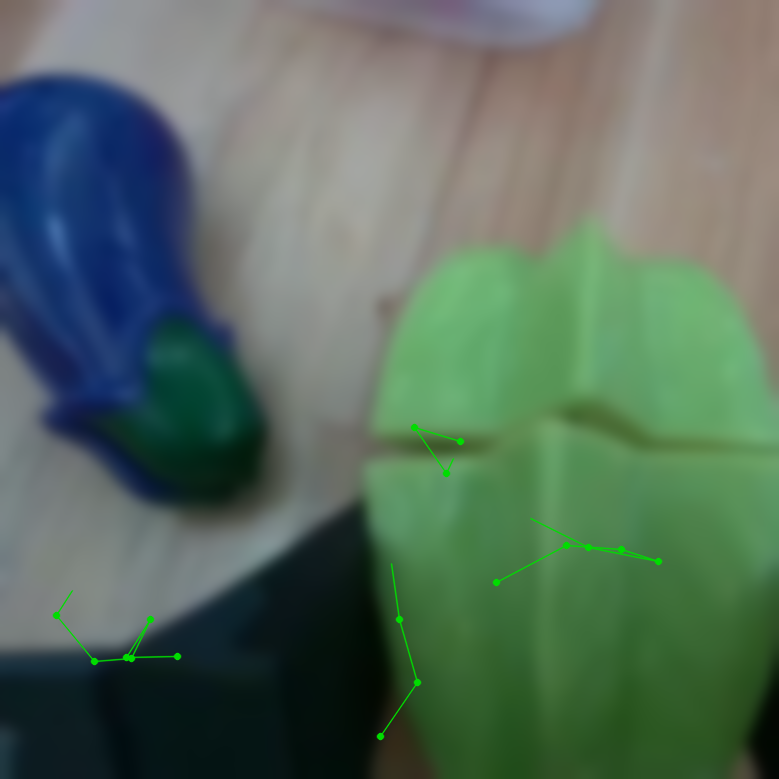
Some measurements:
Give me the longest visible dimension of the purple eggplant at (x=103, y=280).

~7.0 centimeters

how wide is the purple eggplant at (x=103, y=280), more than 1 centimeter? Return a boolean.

True

